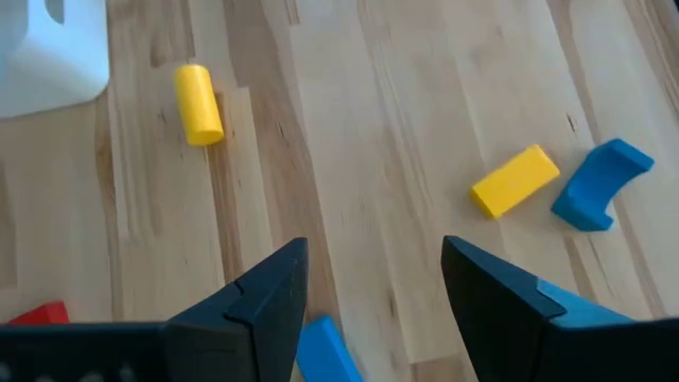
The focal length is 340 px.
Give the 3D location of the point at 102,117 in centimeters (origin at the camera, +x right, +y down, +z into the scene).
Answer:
(-22.5, -6.9, 31.3)

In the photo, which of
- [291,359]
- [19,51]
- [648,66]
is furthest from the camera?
[648,66]

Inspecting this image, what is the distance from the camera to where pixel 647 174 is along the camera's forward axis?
10.40 inches

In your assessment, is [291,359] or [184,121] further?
[184,121]

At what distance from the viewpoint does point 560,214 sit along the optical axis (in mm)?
262

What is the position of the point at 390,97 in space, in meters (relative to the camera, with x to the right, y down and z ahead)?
(0.038, -0.081, 0.292)

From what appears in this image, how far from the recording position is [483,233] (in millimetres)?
269

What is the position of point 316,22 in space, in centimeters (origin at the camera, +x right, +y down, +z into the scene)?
(-2.7, -15.3, 30.9)

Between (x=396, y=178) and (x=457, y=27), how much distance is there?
0.474 feet

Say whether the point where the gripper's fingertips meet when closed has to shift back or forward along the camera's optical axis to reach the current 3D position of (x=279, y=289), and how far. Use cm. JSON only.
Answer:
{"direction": "back", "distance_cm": 3.4}

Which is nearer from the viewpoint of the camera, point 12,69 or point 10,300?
point 12,69

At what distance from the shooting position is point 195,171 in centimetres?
29.8

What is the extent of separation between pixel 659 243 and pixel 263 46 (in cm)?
35.8

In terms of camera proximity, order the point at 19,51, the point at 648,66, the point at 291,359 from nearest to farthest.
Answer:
the point at 291,359, the point at 19,51, the point at 648,66

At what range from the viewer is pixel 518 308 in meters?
0.066

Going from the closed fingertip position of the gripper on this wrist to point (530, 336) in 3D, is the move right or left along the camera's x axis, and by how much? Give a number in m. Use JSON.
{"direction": "right", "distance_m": 0.023}

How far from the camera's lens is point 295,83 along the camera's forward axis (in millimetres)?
302

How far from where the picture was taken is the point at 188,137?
279mm

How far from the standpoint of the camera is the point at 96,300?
0.942ft

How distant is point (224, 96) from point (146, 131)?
7.7 centimetres

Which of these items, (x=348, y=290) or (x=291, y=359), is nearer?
(x=291, y=359)

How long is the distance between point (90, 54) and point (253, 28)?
141 mm

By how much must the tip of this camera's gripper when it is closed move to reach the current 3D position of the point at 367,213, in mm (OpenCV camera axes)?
(7, -1, 170)

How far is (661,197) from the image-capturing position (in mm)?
261

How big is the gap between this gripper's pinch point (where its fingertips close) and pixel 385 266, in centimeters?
16.8

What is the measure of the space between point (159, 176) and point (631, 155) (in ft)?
1.211

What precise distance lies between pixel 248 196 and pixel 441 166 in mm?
162
